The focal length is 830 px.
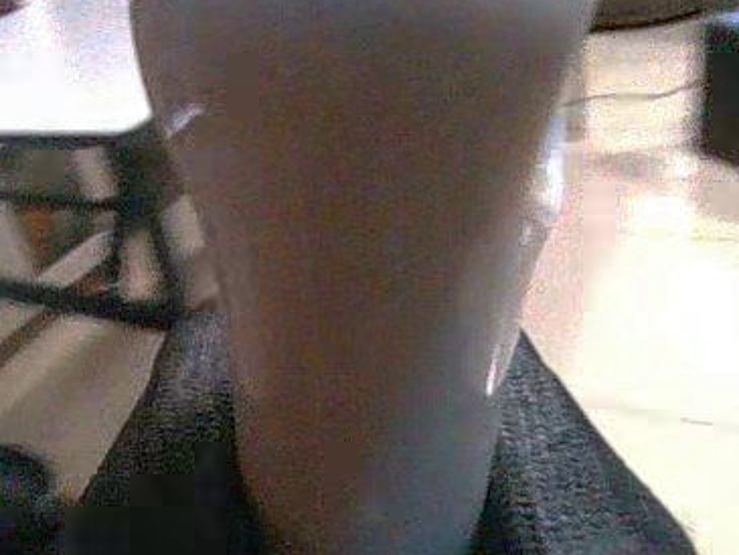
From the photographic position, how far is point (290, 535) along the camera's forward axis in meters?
0.06

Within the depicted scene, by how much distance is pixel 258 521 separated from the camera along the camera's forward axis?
64 mm

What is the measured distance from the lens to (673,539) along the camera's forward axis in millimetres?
63

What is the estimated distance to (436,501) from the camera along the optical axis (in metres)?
0.06

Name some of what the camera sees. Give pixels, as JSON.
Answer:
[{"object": "broom handle", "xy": [371, 199]}]

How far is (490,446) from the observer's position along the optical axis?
0.06m

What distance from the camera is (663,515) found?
6.6cm

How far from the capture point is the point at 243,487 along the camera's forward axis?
64mm
